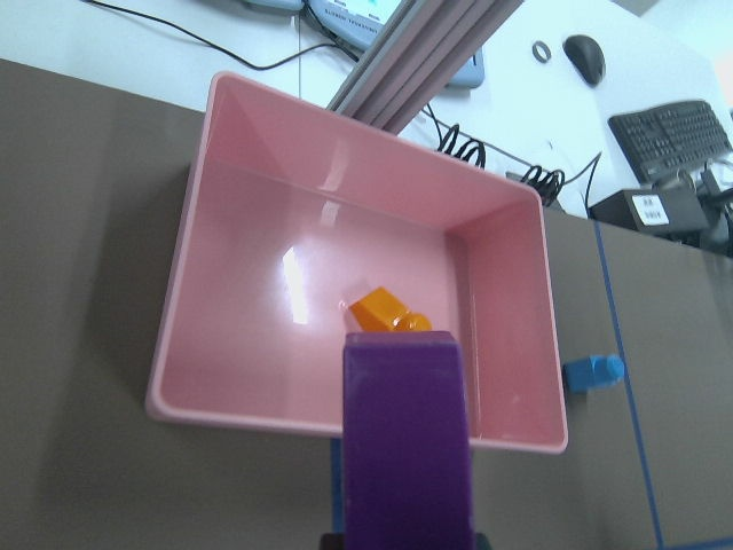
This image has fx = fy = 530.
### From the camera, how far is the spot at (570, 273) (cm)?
Approximately 65.0 cm

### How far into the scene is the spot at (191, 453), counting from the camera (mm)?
Approximately 397 mm

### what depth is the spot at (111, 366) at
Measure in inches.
Approximately 15.3 in

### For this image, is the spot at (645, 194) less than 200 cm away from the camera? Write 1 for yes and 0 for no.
1

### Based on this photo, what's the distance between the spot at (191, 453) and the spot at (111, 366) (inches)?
Approximately 3.4 in

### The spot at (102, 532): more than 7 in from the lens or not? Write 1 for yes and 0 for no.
1

